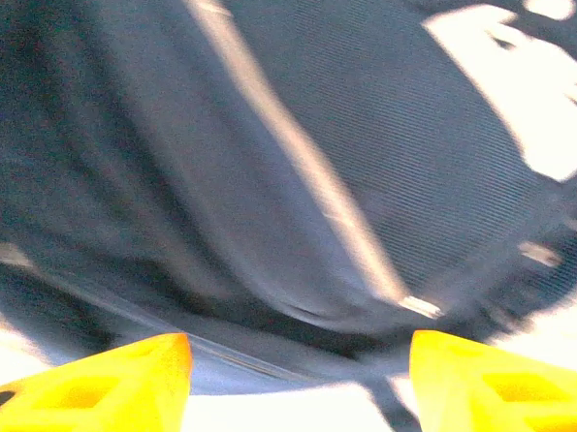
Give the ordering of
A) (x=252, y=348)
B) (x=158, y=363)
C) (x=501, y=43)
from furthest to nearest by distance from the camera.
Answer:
(x=501, y=43), (x=252, y=348), (x=158, y=363)

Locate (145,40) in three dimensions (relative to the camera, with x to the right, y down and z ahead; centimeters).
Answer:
(-7.0, -8.7, 18.6)

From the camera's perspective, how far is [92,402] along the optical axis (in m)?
0.074

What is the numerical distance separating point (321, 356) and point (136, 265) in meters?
0.102

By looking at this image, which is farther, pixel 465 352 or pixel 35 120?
pixel 35 120

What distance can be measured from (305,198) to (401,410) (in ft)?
0.693

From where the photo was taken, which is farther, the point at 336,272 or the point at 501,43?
the point at 501,43

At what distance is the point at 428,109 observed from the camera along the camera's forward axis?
0.668 feet

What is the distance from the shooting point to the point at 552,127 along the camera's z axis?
20.6cm

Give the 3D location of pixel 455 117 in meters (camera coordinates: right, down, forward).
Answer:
(0.091, -0.054, 0.205)

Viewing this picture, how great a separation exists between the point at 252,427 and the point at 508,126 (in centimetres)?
24.0

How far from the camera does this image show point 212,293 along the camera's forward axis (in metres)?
0.187

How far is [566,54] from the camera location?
22.0cm

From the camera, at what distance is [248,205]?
0.184 meters

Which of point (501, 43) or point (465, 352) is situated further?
point (501, 43)

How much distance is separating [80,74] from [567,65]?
0.889 feet

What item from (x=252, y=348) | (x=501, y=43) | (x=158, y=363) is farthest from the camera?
(x=501, y=43)

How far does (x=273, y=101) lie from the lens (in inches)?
7.44

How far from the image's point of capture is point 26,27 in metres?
0.188

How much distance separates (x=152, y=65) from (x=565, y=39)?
239 mm

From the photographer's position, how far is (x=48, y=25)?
0.622 feet

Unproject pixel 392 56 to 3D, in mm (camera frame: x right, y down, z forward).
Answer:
(58, -90, 211)

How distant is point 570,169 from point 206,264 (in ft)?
0.658
